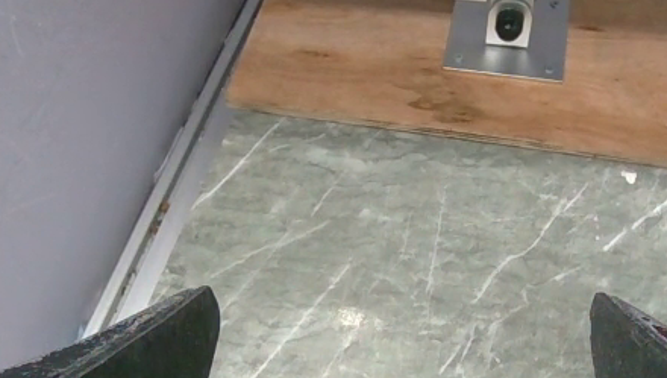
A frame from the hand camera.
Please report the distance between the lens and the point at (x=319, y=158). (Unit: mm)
529 mm, roughly.
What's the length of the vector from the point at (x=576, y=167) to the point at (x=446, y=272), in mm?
Estimated: 136 mm.
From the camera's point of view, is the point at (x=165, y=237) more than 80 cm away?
Nope.
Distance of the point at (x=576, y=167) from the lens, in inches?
19.3 in from the camera.
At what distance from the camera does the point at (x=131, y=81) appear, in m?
Close to 0.530 m.
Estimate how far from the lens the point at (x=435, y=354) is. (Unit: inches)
I'd estimate 16.9 in.
